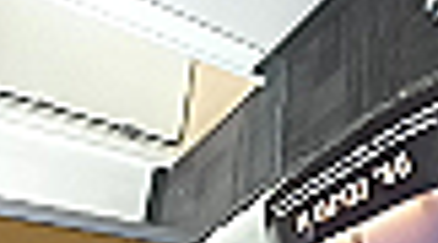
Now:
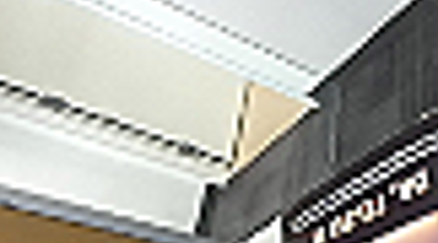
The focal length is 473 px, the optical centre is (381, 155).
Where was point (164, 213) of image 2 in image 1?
[108, 200]
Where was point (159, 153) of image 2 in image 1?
[98, 137]
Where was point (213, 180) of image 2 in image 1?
[162, 164]
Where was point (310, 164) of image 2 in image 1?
[258, 143]
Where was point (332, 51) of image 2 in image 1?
[277, 25]
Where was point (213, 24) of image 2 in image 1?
out of view
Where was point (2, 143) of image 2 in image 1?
out of view
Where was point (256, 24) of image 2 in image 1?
out of view
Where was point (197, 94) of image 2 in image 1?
[136, 74]
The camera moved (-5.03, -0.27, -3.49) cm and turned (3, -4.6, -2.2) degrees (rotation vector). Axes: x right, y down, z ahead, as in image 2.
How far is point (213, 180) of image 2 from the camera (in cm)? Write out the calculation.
Match in image 1: (162, 164)
Lens distortion: small
With the camera's turn undone = (162, 164) rotated by (-3, 4.6, 2.2) degrees = (206, 181)
Parallax in x = 206 - 213 = -7 px, too small to triangulate
Estimated depth ≈ 335.2 cm
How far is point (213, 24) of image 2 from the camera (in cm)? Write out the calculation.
Match in image 1: out of view, so can't triangulate
Estimated depth ≈ 201.1 cm
